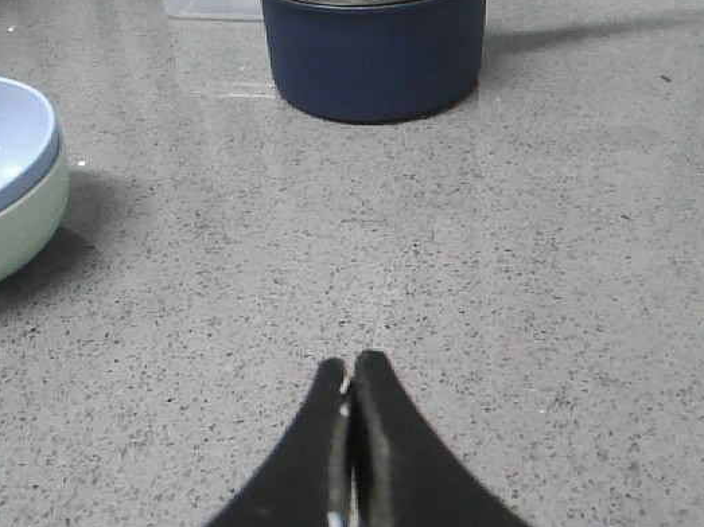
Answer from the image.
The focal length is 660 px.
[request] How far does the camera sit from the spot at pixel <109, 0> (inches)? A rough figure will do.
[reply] Around 26 in.
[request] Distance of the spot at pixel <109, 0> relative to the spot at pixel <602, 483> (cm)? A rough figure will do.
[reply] Around 63 cm, point to point.
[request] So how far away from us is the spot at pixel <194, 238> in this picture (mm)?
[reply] Close to 371 mm.
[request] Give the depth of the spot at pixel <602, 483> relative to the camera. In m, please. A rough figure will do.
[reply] The depth is 0.25 m.
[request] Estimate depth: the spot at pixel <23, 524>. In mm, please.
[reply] The spot at pixel <23, 524> sits about 254 mm away.
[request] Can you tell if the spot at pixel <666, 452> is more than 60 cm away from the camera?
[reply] No.
